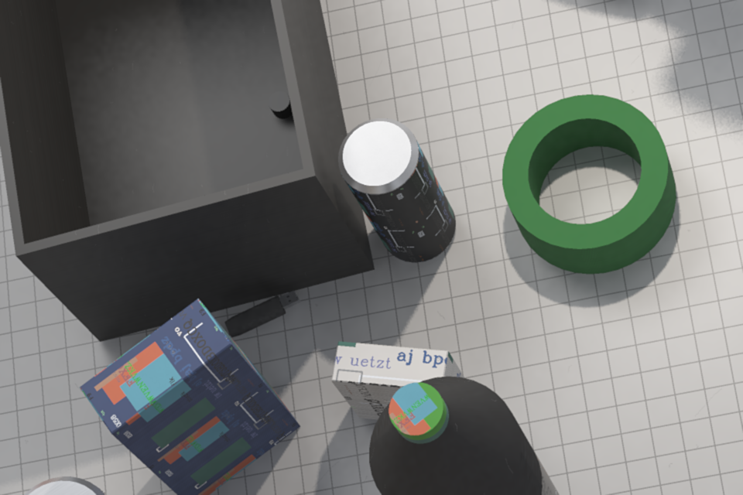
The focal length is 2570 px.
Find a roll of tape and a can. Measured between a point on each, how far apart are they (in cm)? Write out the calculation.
Roll of tape: pixel (570, 135), depth ≈ 174.2 cm
Can: pixel (397, 189), depth ≈ 164.4 cm
Offset across the image ≈ 12.5 cm
Depth offset = 174.2 - 164.4 = 9.8 cm
Total distance = √(offset across the image² + depth offset²) = √(12.5² + 9.8²) = 15.9 cm
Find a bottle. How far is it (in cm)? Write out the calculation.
Location: (453, 444)
Opposite edges: (371, 435), (524, 435)
Apparent size = 524 - 371 = 153 px
Physical size ≈ 8.7 cm
Depth = focal length × physical size / apparent size = 2570 × 8.7 / 153 = 146.1 cm
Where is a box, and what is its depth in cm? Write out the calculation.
Location: (190, 404)
Opposite edges: (130, 451), (250, 361)
Apparent size = √((250 - 130)² + (451 - 361)²) = 150 px
Physical size ≈ 9.4 cm
Depth = focal length × physical size / apparent size = 2570 × 9.4 / 150 = 161.1 cm
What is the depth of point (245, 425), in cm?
168.3
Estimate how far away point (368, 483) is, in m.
1.71
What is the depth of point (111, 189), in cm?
183.1
